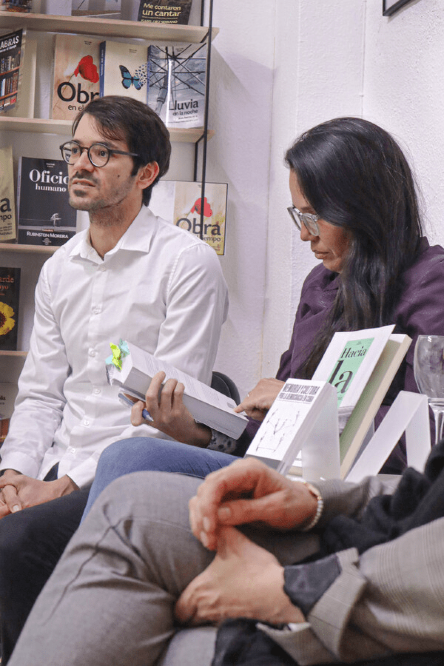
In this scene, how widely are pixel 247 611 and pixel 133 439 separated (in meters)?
0.53

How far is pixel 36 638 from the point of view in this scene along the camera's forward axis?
72 centimetres

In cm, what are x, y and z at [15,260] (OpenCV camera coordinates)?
(-85, -30, 276)

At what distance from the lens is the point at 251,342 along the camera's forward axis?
2.84 metres

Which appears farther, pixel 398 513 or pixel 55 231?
pixel 55 231

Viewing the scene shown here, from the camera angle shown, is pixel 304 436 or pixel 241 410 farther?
pixel 241 410

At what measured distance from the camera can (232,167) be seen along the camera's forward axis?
9.25 feet

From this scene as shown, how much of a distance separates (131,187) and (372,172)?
778 mm

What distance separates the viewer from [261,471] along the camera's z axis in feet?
2.54

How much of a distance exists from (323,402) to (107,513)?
368 mm

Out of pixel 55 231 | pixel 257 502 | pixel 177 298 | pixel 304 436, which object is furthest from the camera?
pixel 55 231

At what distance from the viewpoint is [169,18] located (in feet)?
8.68

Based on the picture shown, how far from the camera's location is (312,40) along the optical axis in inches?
95.6

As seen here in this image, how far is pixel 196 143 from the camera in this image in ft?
9.25

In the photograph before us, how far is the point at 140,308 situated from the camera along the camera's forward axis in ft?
6.05

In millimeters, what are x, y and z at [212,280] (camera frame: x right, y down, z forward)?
(-27, -146, 1858)

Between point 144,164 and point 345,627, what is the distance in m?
1.62

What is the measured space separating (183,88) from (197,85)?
6cm

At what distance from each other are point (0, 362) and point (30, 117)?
993 mm

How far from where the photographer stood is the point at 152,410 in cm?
146

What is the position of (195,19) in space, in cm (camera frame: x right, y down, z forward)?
(-11, -129, 277)

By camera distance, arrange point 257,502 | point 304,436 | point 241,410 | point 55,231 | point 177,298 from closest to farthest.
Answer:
point 257,502, point 304,436, point 241,410, point 177,298, point 55,231

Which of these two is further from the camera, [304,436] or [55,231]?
[55,231]
